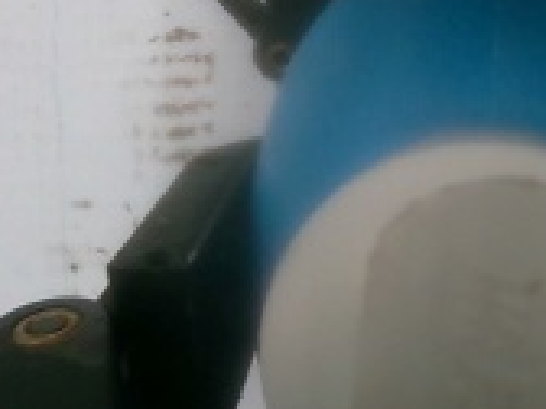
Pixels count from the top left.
Give me the depth of point <141, 287>.
About 7.7 cm.
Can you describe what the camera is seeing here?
A rounded blue and off-white object fills the right side of this blurry close-up, with a greyish patch on its pale part. Dark gripper-like parts press in from the left and the top. Behind them is a white surface with brownish marks.
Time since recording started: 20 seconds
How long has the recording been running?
The recording has been running for 20 seconds.
Distance from camera to point <303, 27> minus distance to point <164, 358>: what is it?
About 4.0 cm.
I need to know if point <232, 76> is closer than 70 cm to the camera.
Yes.
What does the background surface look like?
It is a whitish surface with brownish smudges and specks on it.
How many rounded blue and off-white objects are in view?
There is one rounded blue and off-white object.
